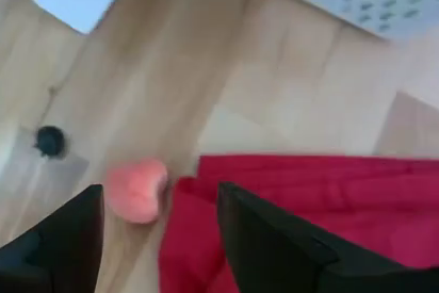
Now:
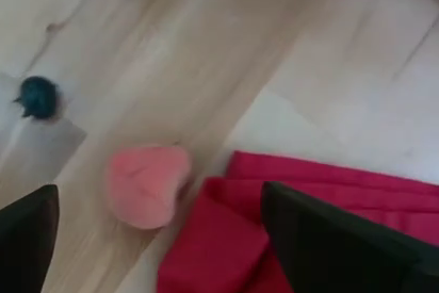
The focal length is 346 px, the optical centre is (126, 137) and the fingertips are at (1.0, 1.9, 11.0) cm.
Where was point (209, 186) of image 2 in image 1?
[183, 185]
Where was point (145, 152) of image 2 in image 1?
[131, 166]
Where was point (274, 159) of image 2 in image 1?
[231, 157]
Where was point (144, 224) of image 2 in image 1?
[141, 219]
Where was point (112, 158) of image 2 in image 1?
[109, 176]
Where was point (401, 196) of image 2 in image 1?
[336, 169]
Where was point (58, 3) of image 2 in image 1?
[54, 71]
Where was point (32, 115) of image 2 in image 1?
[47, 155]
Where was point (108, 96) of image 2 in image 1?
[101, 131]
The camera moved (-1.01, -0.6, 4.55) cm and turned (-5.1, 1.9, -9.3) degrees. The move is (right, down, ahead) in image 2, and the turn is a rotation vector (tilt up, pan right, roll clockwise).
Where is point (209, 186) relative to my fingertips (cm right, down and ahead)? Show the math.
Same point in image 1: (183, 185)
Lens distortion: small
With the camera's turn undone = (183, 185) rotated by (5.1, -1.9, 9.3) degrees = (165, 161)
Shift in x = 165 - 209 = -44 px
Pixels from centre = 165 - 126 = 39 px
Depth = (focal length × move right - pixels from centre × move ahead) / shift = (346 × (-1.01) - 39 × 4.55) / (-44) = (-349.46 - 177.45) / (-44) = -526.91 / (-44) = 12.0 cm
Right of the camera = (x - centre x) × depth / focal length = (209 - 126) × 12.0 / 346 = 2.9 cm
Down from the camera = (y - centre y) × depth / focal length = (186 - 137) × 12.0 / 346 = 1.7 cm
From the fingertips = (right, down, depth) - fingertips = (2.9, 1.7, 12.0) - (1.0, 1.9, 11.0) = (1.9, -0.2, 1.0) cm
Between the fingers? maybe
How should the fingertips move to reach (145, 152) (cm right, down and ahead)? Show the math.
Same point in image 1: (131, 166)
Lens distortion: small
With the camera's turn undone = (131, 166) rotated by (5.1, -1.9, 9.3) degrees = (117, 135)
Shift in x = 117 - 145 = -28 px
Pixels from centre = 117 - 126 = -9 px
Depth = (focal length × move right - pixels from centre × move ahead) / shift = (346 × (-1.01) - (-9) × 4.55) / (-28) = (-349.46 - (-40.95)) / (-28) = -308.51 / (-28) = 11.0 cm
Right of the camera = (x - centre x) × depth / focal length = (145 - 126) × 11.0 / 346 = 0.6 cm
Down from the camera = (y - centre y) × depth / focal length = (152 - 137) × 11.0 / 346 = 0.5 cm
From the fingertips = (right, down, depth) - fingertips = (0.6, 0.5, 11.0) - (1.0, 1.9, 11.0) = (-0.4, -1.4, 0.0) cm
Between the fingers? maybe
